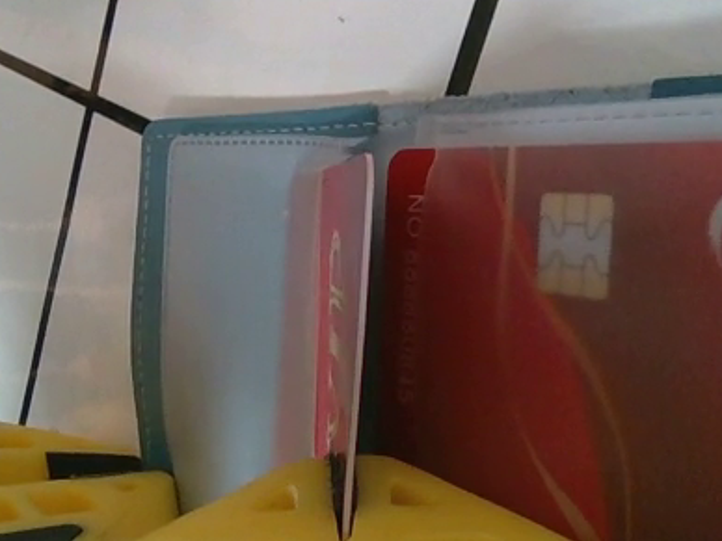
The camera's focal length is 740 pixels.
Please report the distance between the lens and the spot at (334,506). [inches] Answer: approx. 3.1 inches
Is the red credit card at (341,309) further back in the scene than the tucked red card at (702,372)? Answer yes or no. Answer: yes
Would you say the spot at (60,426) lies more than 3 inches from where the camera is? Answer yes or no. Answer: yes
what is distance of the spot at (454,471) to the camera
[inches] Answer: approx. 3.9 inches
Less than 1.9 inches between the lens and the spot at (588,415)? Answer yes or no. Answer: no
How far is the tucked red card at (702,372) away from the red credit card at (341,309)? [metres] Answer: approx. 0.045 metres
